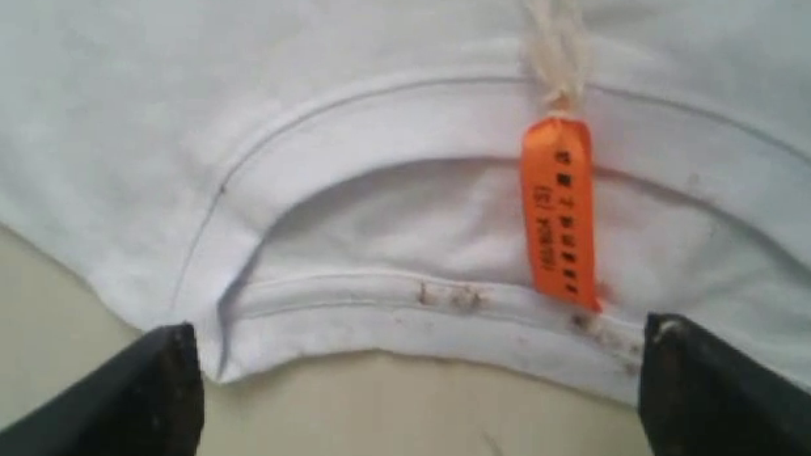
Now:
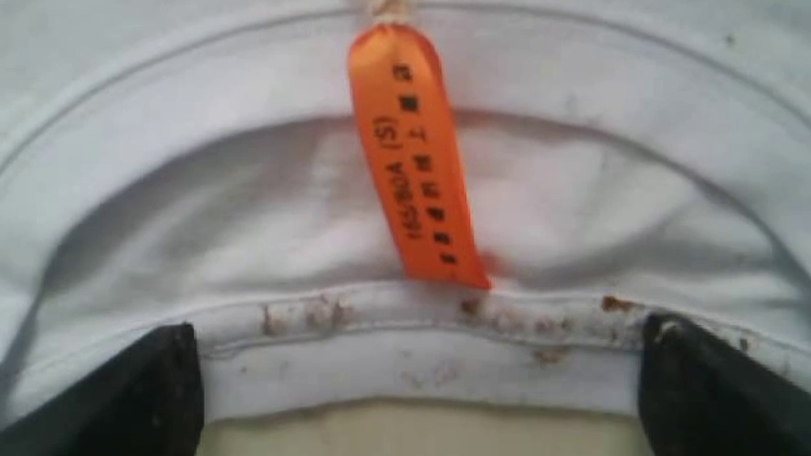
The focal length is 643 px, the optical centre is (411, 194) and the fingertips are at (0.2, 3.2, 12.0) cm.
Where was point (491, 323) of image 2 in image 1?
[595, 337]
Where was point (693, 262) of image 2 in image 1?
[769, 319]
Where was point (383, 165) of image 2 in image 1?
[535, 218]
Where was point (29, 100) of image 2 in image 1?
[278, 105]
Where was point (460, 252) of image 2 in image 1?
[581, 285]
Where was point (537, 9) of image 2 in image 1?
[678, 104]
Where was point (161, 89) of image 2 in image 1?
[373, 116]
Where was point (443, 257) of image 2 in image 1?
[568, 286]
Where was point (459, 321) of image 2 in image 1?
[569, 329]
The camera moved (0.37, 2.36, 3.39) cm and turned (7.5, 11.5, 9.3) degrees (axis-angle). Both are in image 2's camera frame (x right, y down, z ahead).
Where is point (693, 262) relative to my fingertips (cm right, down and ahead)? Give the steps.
Same point in image 1: (769, 319)
Lens distortion: small
Without the rotation = (769, 319) rotated by (-7.5, -11.5, -9.3) degrees = (643, 347)
Disparity in y = 347 - 262 = 85 px
Pixels from centre = 347 - 194 = 153 px
Depth = (focal length × move down - pixels from centre × move ahead) / disparity = (643 × 2.36 - 153 × 3.39) / 85 = (1517.48 - 518.67) / 85 = 998.81 / 85 = 11.8 cm
Right of the camera = (x - centre x) × depth / focal length = (693 - 411) × 11.8 / 643 = 5.2 cm
Down from the camera = (y - centre y) × depth / focal length = (262 - 194) × 11.8 / 643 = 1.2 cm
From the fingertips = (right, down, depth) - fingertips = (5.2, 1.2, 11.8) - (0.2, 3.2, 12.0) = (5.0, -2.0, -0.2) cm
Between the fingers? no
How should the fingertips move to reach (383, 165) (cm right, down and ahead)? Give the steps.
Same point in image 1: (535, 218)
Lens distortion: small
Without the rotation = (535, 218) rotated by (-7.5, -11.5, -9.3) degrees = (415, 292)
Disparity in y = 292 - 165 = 127 px
Pixels from centre = 292 - 194 = 98 px
Depth = (focal length × move down - pixels from centre × move ahead) / disparity = (643 × 2.36 - 98 × 3.39) / 127 = (1517.48 - 332.22) / 127 = 1185.26 / 127 = 9.3 cm
Right of the camera = (x - centre x) × depth / focal length = (383 - 411) × 9.3 / 643 = -0.4 cm
Down from the camera = (y - centre y) × depth / focal length = (165 - 194) × 9.3 / 643 = -0.4 cm
From the fingertips = (right, down, depth) - fingertips = (-0.4, -0.4, 9.3) - (0.2, 3.2, 12.0) = (-0.6, -3.6, -2.7) cm
Between the fingers? no
